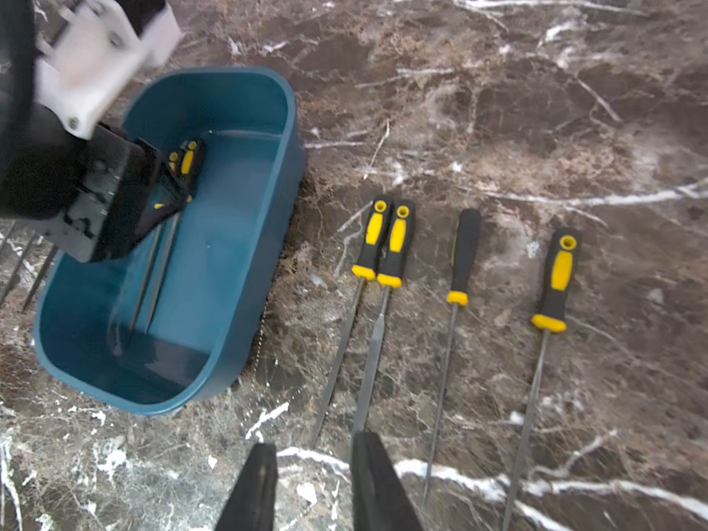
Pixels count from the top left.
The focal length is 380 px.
would 3.2 inches of forward travel leave the gripper short of the dark teal plastic storage box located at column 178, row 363
Answer yes or no. yes
How far left/right must the TCP travel to sit in line with the dark teal plastic storage box? left by 4.1 inches
